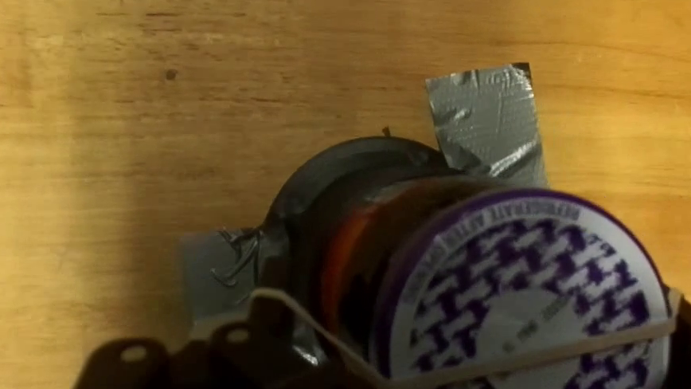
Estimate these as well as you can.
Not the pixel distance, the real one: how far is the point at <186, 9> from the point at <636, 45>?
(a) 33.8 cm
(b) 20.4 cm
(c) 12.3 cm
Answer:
b
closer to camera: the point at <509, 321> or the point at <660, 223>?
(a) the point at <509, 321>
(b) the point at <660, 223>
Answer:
a
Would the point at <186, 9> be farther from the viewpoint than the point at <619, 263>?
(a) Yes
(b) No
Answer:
a
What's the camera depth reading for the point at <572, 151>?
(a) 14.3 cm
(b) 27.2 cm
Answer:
b
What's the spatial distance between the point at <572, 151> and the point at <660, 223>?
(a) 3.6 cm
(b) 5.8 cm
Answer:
b
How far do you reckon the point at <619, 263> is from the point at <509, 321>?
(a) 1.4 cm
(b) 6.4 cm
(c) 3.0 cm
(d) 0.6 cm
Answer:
c
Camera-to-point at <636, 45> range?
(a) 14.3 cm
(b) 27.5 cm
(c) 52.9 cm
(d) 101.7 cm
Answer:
b
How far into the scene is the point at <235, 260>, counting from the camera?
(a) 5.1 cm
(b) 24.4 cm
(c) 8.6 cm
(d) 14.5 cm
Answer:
b
